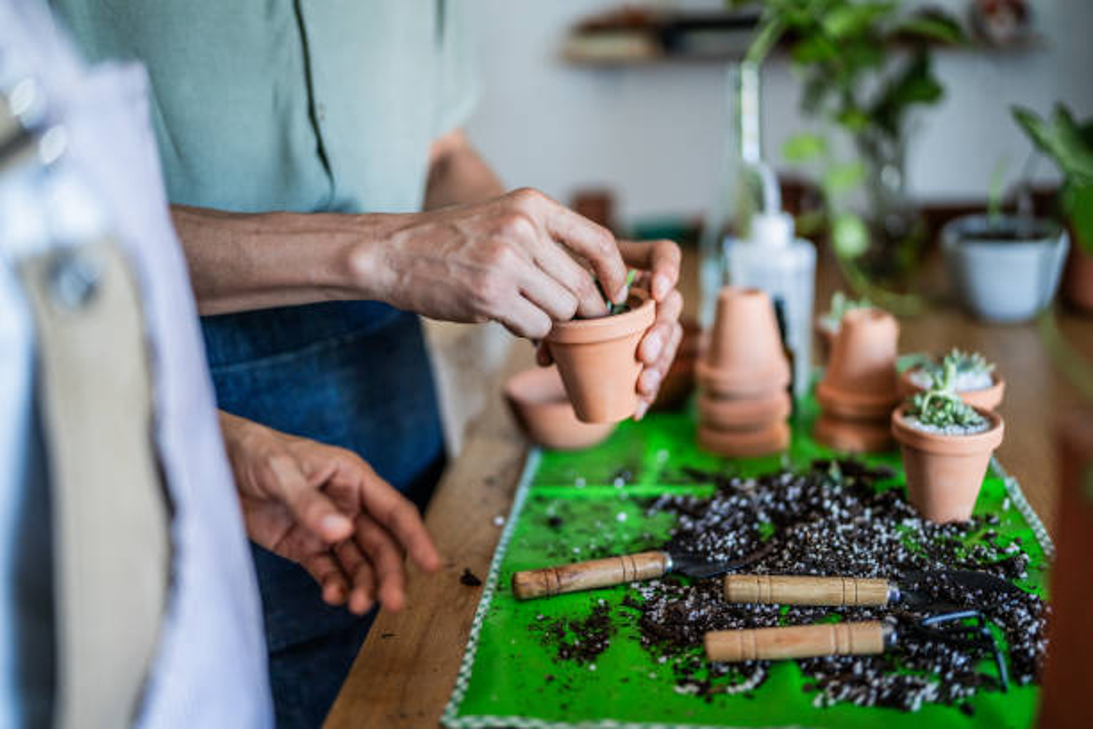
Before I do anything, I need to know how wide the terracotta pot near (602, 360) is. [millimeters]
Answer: Roughly 65 millimeters.
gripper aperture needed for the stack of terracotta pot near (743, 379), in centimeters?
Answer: It's about 6.9 centimeters across.
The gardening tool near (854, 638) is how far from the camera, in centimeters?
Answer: 72.1 centimeters or so.
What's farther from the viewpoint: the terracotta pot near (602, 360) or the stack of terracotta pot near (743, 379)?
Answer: The stack of terracotta pot, I'd say.
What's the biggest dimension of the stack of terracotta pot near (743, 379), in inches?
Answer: Roughly 5.1 inches at its longest.
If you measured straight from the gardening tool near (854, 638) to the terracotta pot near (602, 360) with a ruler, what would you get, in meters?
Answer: approx 0.244 meters
